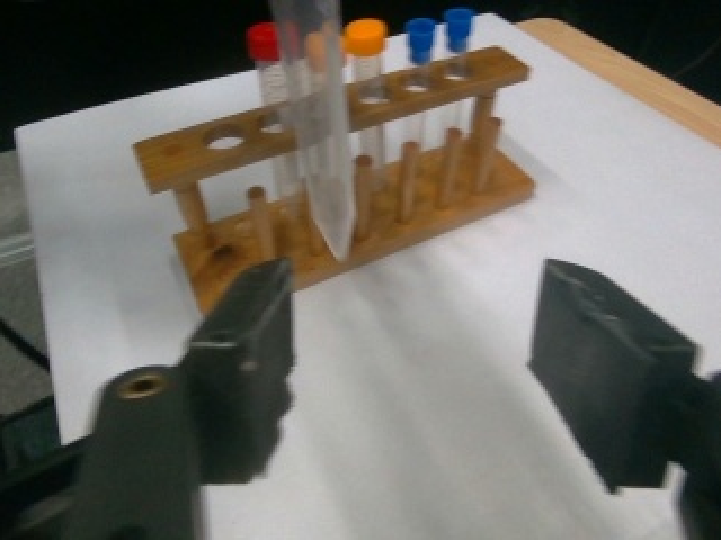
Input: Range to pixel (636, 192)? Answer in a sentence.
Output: The camera depth at pixel (636, 192) is 35.7 centimeters.
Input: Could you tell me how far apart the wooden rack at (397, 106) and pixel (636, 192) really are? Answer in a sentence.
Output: A string stretched from the wooden rack at (397, 106) to pixel (636, 192) would measure 20.2 centimeters.
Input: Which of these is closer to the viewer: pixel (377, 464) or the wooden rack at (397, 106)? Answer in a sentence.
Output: In the depth comparison of pixel (377, 464) and the wooden rack at (397, 106), the closer one is pixel (377, 464).
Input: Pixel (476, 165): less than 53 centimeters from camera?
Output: Yep
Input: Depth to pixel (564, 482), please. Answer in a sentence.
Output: From where the picture was taken, pixel (564, 482) is about 22.3 centimeters away.
